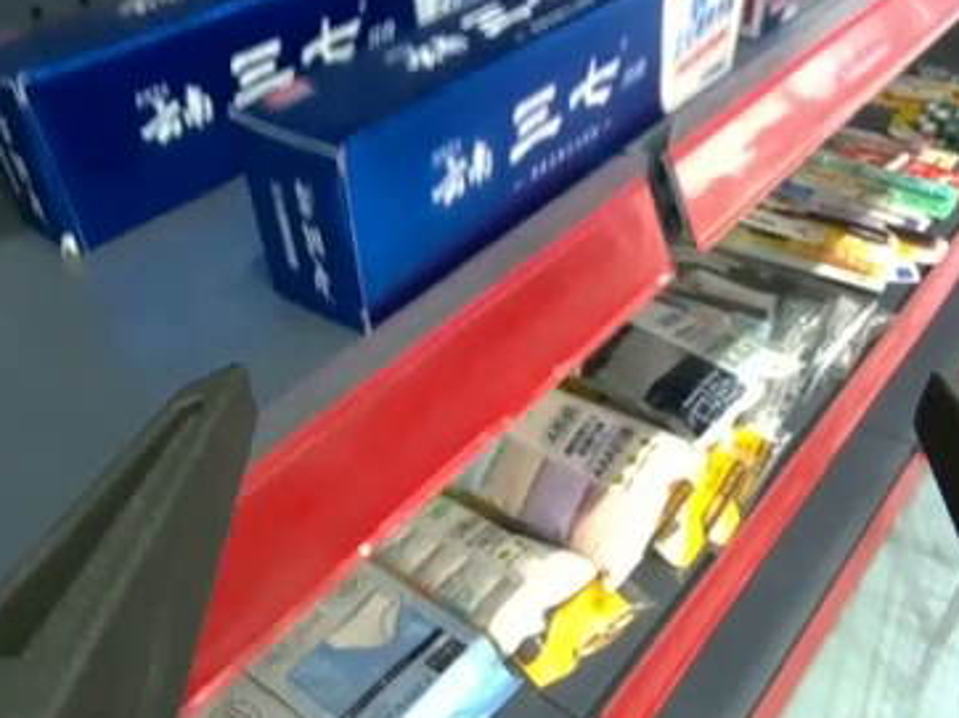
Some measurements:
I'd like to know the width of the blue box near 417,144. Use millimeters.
roughly 61 mm
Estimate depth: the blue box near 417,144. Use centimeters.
roughly 23 cm
